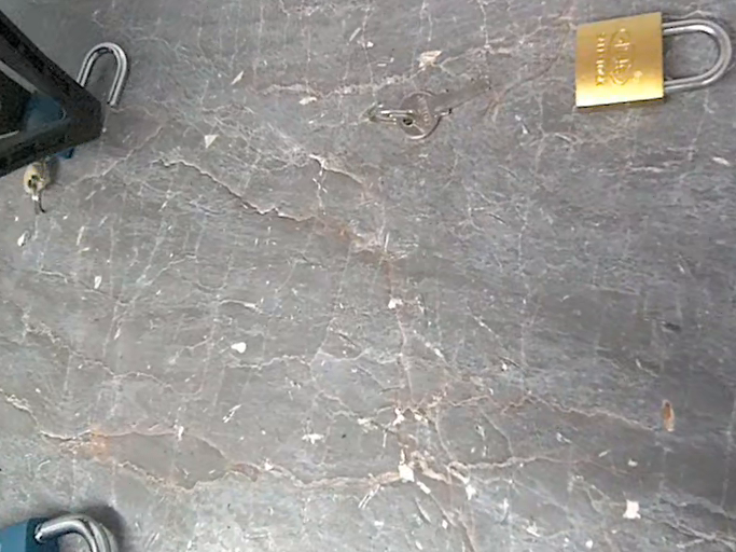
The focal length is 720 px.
**Would the brass padlock be in the half of this photo touching the neighbouring image if the neighbour went on the left?
Options: yes | no**
no

**In the picture, is moving to the brass padlock from the centre a move away from or towards the right edge?
Options: towards | away from**
towards

